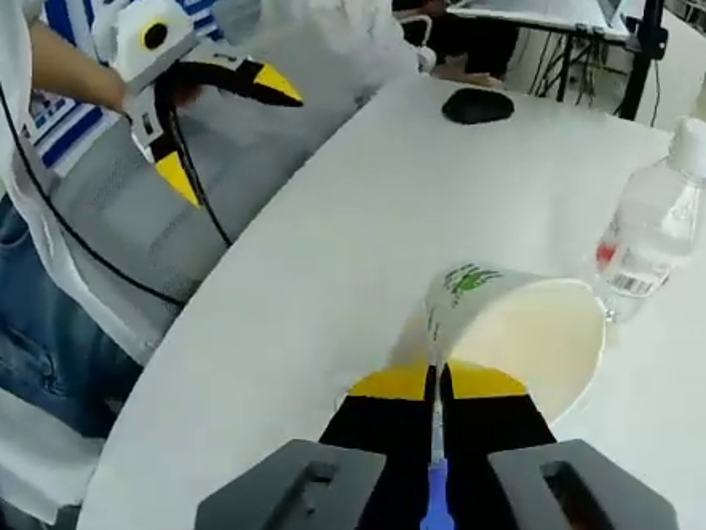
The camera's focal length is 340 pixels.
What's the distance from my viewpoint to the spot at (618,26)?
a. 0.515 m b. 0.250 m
b
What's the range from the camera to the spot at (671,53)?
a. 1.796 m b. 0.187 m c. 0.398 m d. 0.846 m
d
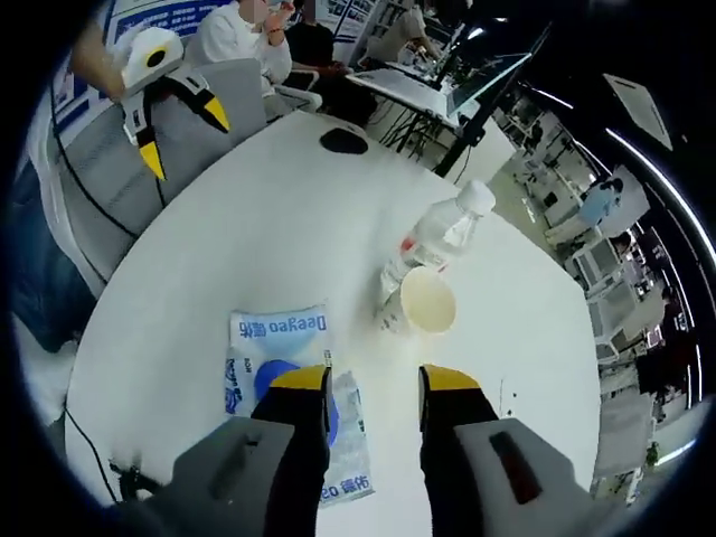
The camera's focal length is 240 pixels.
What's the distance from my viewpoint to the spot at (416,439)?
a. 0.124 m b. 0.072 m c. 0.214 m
c
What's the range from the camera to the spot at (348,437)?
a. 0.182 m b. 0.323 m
a
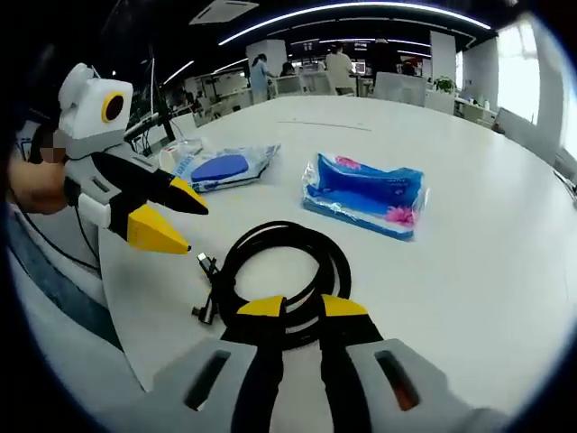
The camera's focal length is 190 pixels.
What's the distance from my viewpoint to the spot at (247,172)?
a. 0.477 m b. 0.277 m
b
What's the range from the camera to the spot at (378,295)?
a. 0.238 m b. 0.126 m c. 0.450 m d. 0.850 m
b
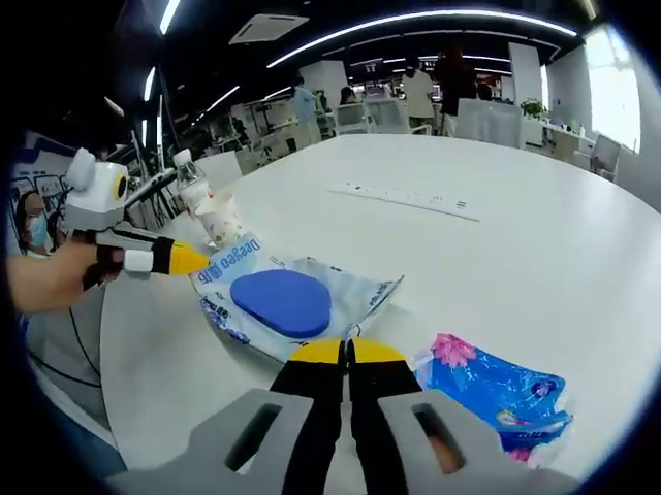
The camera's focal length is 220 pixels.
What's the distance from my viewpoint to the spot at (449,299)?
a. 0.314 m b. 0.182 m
b
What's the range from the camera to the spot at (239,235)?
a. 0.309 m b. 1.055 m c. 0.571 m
a
